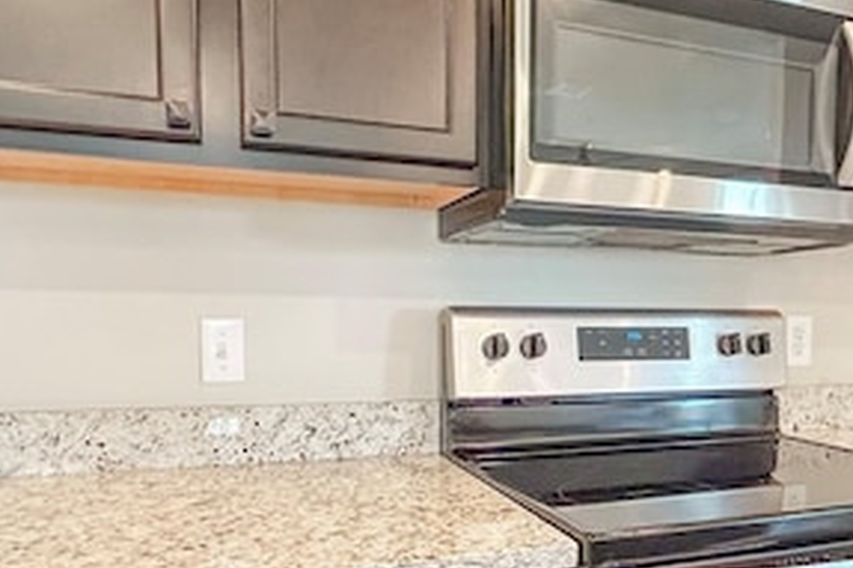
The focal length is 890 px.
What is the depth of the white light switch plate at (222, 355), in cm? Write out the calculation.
Opposite edges: (222, 317), (222, 384)
Actual size ≈ 11.8 cm
Size in the image = 384 - 317 = 67 px
Distance = focal length · actual size / size in the image = 890 · 11.8 / 67 = 156.7 cm
